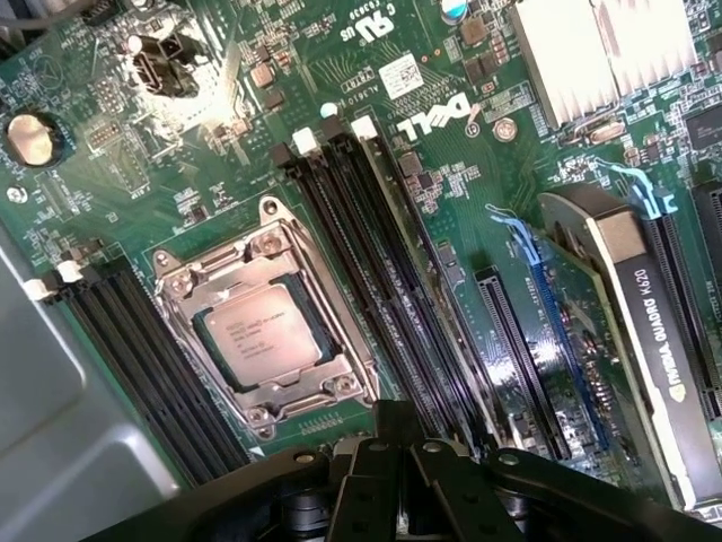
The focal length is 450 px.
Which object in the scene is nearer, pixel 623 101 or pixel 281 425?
pixel 623 101

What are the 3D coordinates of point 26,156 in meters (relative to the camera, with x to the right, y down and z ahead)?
(-0.140, -0.050, 0.183)

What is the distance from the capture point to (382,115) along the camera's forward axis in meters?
0.165

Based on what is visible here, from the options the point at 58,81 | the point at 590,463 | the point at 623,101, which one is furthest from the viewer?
the point at 590,463

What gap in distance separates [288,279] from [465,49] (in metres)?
0.108

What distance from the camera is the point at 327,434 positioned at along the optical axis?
0.212 m

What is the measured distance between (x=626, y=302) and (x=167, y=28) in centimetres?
17.8

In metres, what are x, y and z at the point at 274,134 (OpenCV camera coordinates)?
(-0.033, -0.055, 0.171)

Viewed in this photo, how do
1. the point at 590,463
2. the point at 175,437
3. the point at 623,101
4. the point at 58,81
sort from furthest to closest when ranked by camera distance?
1. the point at 175,437
2. the point at 590,463
3. the point at 58,81
4. the point at 623,101

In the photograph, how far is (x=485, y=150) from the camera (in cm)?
16.3

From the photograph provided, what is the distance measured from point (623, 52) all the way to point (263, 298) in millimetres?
155

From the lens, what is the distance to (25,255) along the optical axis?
8.04 inches

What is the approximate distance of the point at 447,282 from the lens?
181 mm

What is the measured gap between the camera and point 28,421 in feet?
0.597

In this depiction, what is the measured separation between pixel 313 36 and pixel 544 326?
0.144 m

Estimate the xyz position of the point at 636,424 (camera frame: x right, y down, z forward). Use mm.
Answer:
(74, 40, 118)

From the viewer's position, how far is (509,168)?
0.164 metres

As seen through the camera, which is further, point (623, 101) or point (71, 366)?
point (71, 366)

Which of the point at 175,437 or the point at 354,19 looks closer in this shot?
the point at 354,19

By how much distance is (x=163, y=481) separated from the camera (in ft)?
0.763

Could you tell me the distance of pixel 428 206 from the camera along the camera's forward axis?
6.80 inches

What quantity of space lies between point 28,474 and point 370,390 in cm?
14.1

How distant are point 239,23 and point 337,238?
87 mm
